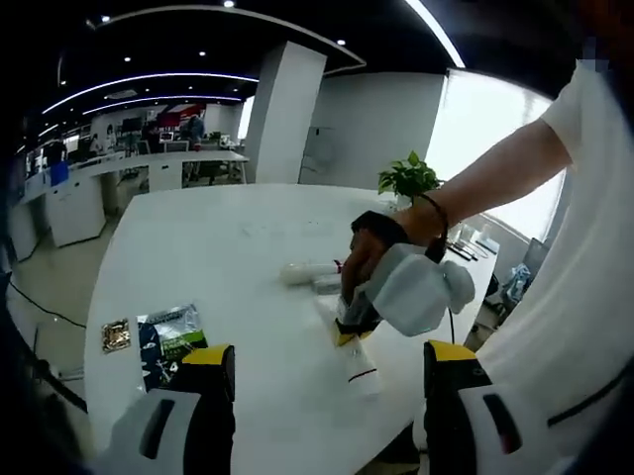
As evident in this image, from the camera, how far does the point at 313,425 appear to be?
188mm

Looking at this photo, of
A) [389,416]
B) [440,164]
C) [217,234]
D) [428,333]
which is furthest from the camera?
[440,164]

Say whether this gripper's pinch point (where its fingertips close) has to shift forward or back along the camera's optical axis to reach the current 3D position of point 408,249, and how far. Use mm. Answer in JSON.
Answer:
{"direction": "forward", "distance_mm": 58}

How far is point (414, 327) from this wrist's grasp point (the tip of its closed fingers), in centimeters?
9.8

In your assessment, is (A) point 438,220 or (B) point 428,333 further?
(B) point 428,333

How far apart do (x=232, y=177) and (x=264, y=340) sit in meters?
3.466

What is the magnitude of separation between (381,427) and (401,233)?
0.250m

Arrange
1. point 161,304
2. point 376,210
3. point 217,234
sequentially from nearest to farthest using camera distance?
1. point 161,304
2. point 217,234
3. point 376,210

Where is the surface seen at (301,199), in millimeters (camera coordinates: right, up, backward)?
(-119, 248, -984)

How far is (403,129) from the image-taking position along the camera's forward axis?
2.290 meters

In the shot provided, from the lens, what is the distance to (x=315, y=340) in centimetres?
31.1

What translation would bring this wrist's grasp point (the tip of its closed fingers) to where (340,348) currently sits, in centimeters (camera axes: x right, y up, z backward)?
(2.4, -9.8, -16.9)

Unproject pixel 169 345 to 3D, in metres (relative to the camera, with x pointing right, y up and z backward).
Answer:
(-0.231, -0.140, -0.221)

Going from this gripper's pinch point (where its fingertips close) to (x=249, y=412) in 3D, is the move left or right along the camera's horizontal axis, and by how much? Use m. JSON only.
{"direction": "left", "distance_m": 0.091}

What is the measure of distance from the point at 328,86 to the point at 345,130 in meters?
1.115

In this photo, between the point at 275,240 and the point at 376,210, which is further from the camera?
the point at 376,210

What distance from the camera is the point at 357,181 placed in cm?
301.2

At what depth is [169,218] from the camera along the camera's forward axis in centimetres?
54.7

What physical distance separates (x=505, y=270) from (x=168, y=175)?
3.646 metres

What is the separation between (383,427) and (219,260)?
1.468ft

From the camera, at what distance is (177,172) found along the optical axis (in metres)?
1.654

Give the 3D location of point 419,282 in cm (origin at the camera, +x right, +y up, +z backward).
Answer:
(8.2, -2.8, -17.1)

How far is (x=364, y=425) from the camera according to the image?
0.642 feet

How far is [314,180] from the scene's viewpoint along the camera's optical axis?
362.7 cm

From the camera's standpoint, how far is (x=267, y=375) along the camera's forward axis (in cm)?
23.8

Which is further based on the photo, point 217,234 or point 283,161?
point 283,161

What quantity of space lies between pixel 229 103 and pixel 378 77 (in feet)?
15.091
